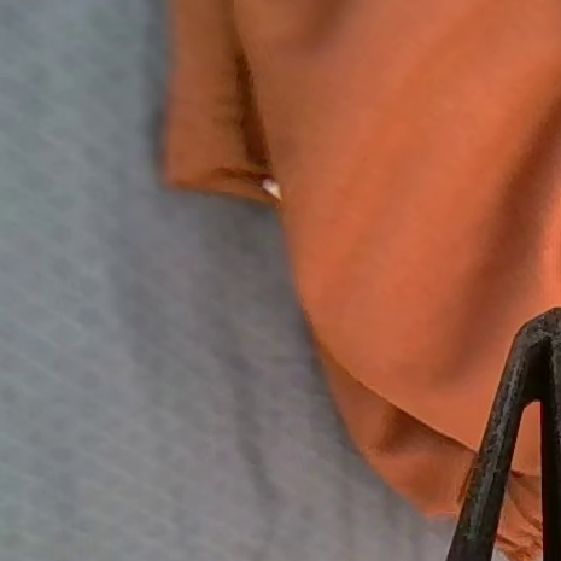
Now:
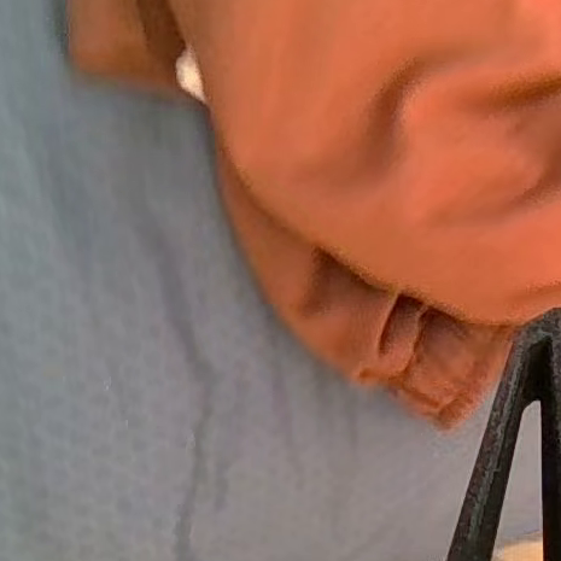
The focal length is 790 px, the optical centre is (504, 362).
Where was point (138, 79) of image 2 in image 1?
[230, 188]
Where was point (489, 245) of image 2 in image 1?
out of view
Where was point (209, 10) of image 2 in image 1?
[322, 147]
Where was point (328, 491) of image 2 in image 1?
out of view
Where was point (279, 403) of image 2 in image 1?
[344, 528]
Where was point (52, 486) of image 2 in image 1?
out of view
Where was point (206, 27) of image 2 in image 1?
[317, 164]
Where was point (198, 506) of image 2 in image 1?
out of view
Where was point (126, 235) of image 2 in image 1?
[203, 358]
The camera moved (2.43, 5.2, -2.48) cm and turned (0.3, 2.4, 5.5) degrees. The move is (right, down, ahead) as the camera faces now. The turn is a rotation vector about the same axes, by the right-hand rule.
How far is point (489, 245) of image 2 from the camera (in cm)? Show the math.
In image 1: out of view, so can't triangulate
Estimated depth ~ 28.1 cm
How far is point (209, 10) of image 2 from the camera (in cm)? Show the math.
In image 1: (322, 147)
Lens distortion: small
Corrected for the turn = (322, 147) rotated by (-0.3, -2.4, -5.5) degrees = (267, 169)
Shift in y = 169 - 10 = 159 px
Pixels from centre = 169 - 362 = -193 px
Depth = (focal length * move down - pixels from centre * move ahead) / shift = (790 * 5.2 - (-193) * (-2.48)) / 159 = (4108 - 478.64) / 159 = 3629.36 / 159 = 22.8 cm
